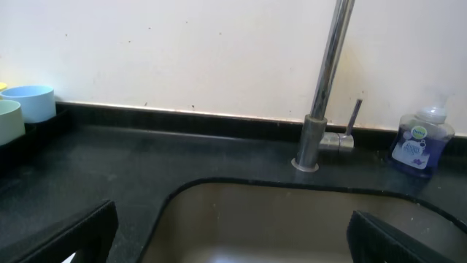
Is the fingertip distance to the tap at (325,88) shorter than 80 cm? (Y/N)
Y
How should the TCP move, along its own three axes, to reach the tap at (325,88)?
14.1 cm right, 4.1 cm down, 29.7 cm forward
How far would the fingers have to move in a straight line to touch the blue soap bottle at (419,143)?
Roughly 44.8 cm
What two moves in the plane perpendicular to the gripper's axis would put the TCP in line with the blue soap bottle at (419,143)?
31.8 cm right, 13.5 cm down
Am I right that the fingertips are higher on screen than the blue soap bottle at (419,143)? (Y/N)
N
